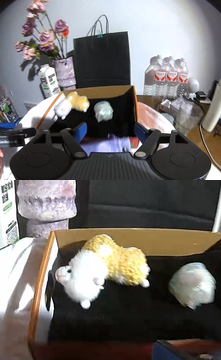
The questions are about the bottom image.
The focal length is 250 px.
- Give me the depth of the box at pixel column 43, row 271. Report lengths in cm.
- 32.5 cm
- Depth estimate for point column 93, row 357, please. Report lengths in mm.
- 246 mm
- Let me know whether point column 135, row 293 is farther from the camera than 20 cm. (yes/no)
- yes
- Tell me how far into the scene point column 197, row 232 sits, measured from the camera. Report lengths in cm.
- 43.3 cm
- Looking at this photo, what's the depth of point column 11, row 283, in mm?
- 341 mm
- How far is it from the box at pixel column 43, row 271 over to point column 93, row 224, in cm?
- 18.8 cm
